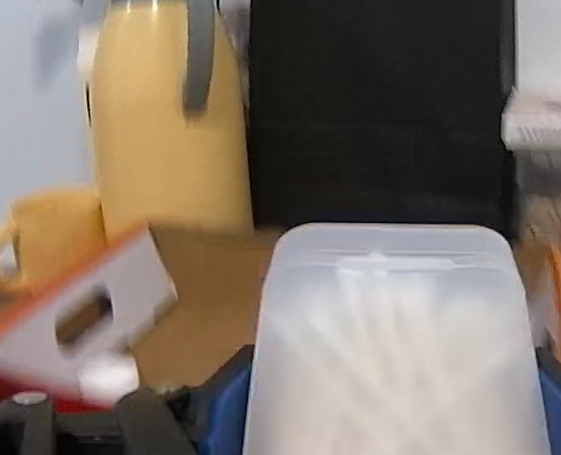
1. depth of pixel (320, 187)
24.2 inches
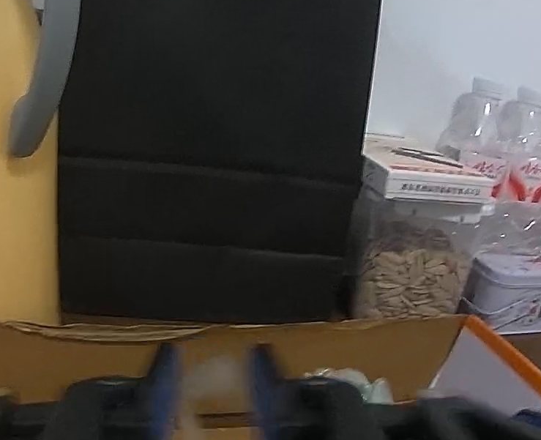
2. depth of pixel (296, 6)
15.2 inches
